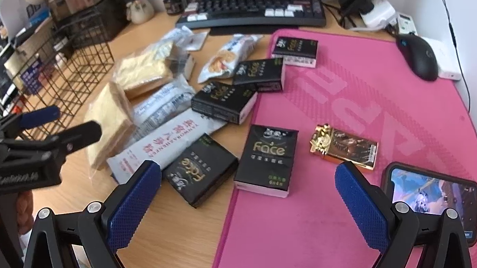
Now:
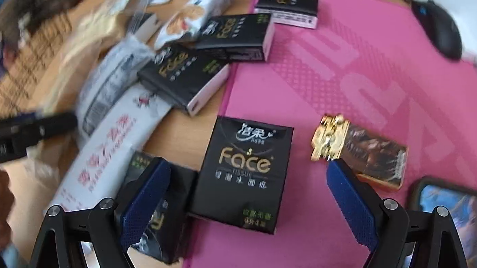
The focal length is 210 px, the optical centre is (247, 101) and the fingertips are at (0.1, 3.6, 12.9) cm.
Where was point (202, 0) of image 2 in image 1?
[233, 47]
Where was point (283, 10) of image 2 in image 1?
[291, 55]
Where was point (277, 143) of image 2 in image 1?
[288, 139]
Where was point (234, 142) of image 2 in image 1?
[262, 138]
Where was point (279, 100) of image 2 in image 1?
[290, 116]
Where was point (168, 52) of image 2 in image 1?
[212, 85]
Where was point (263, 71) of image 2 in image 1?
[279, 98]
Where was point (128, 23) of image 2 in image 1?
[175, 67]
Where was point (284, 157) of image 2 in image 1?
[292, 147]
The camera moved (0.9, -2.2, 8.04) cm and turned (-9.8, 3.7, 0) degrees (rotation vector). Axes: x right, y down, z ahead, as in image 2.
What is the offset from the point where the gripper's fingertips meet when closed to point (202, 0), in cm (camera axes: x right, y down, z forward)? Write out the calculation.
Same point in image 1: (233, 47)
Lens distortion: too large to triangulate
Estimated depth ~ 19.8 cm
Right of the camera ~ -4.7 cm
Down from the camera ~ -10.6 cm
From the fingertips = (right, down, depth) - fingertips = (-4.7, -10.6, 19.8) - (0.1, 3.6, 12.9) = (-4.8, -14.2, 6.9) cm
Is that point where the fingertips would close? no
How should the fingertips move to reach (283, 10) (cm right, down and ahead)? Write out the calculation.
Same point in image 1: (291, 55)
Lens distortion: small
With the camera's turn undone = (291, 55) rotated by (9.8, -3.7, 0) degrees = (279, 16)
Disparity in y = 16 - 10 = 6 px, too small to triangulate
Estimated depth ~ 18.8 cm
Right of the camera ~ 3.5 cm
Down from the camera ~ -8.9 cm
From the fingertips = (right, down, depth) - fingertips = (3.5, -8.9, 18.8) - (0.1, 3.6, 12.9) = (3.4, -12.5, 5.9) cm
Is that point where the fingertips would close? no
